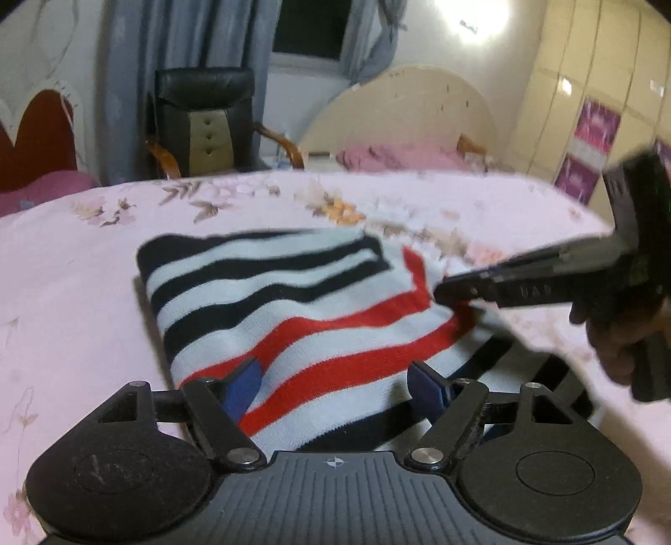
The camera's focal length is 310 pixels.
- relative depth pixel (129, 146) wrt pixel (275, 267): 89 centimetres
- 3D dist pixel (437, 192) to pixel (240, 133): 109 centimetres
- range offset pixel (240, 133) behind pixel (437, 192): 71 centimetres
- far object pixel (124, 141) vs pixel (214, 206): pixel (124, 141)
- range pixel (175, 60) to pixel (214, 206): 126 centimetres
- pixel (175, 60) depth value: 97 centimetres
